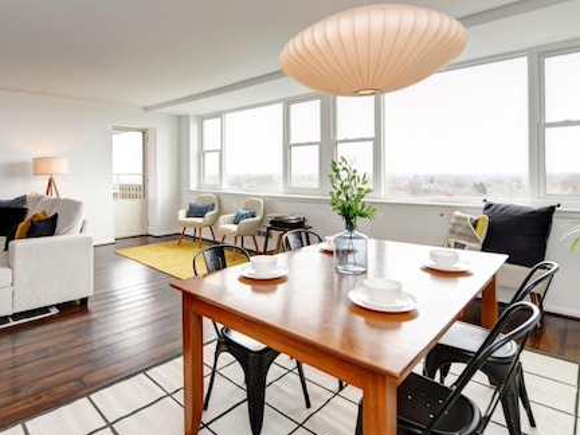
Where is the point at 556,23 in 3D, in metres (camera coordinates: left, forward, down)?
(-2.05, 3.11, -1.52)

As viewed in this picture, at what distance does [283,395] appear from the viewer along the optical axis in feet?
6.85

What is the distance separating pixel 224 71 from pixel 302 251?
2.98 metres

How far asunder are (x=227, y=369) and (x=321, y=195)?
3221mm

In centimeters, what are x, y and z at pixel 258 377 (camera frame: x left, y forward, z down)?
(15, 162, 70)

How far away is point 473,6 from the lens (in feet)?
9.47

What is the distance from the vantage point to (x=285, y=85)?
4747 mm

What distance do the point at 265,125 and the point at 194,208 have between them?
6.07 ft

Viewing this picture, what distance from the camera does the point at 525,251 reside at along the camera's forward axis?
128 inches

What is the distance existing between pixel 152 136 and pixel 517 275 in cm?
603

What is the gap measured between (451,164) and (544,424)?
2.72 metres

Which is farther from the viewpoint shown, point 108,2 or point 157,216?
point 157,216

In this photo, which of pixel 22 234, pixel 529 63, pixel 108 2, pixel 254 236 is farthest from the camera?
pixel 254 236

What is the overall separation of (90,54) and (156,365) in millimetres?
3160

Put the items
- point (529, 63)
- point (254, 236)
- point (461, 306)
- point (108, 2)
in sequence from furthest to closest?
1. point (254, 236)
2. point (529, 63)
3. point (108, 2)
4. point (461, 306)

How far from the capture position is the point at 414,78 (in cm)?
186

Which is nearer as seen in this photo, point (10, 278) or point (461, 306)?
point (461, 306)

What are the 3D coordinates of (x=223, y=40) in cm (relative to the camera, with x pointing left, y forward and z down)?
(64, 336, -167)

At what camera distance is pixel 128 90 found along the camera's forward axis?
5094 mm

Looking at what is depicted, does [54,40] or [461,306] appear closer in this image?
[461,306]

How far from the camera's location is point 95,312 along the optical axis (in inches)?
122

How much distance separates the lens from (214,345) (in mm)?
2634

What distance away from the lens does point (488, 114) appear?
154 inches
